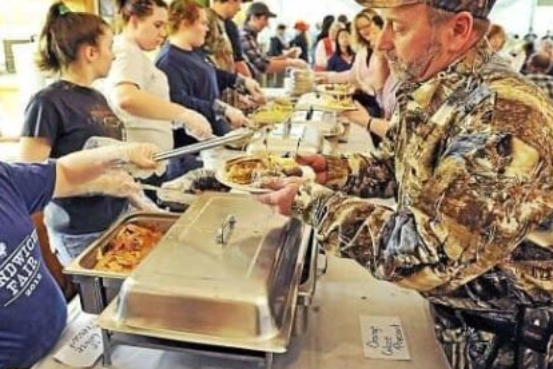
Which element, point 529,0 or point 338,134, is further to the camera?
point 529,0

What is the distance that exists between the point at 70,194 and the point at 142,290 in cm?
55

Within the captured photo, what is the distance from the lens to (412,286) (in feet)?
2.78

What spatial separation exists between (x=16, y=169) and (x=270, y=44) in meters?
6.81

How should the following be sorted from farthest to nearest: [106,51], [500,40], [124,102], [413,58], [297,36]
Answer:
1. [297,36]
2. [500,40]
3. [124,102]
4. [106,51]
5. [413,58]

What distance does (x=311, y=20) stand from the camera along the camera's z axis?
615 inches

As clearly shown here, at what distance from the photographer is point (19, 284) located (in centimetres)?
92

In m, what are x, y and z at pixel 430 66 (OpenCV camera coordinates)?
(0.28, -0.21, 0.94)

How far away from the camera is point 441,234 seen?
2.58ft

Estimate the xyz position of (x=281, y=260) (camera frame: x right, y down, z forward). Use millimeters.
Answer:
(7, 133, 925)

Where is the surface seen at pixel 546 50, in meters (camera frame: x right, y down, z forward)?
(3.34, -1.67, 6.60)

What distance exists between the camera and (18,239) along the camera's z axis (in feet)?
3.12

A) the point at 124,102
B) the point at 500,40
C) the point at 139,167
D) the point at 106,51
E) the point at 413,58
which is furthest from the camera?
the point at 500,40

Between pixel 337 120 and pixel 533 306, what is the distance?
182cm

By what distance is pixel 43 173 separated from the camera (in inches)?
43.8

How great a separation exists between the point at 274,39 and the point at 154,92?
5.72 meters

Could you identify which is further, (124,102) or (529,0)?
(529,0)

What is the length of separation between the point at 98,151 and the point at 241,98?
1770mm

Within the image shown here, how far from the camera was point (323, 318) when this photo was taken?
3.44ft

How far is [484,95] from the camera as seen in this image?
2.74 feet

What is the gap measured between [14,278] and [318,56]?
17.9 ft

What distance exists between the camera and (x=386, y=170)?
1.32 metres

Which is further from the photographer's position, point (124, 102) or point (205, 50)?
point (205, 50)
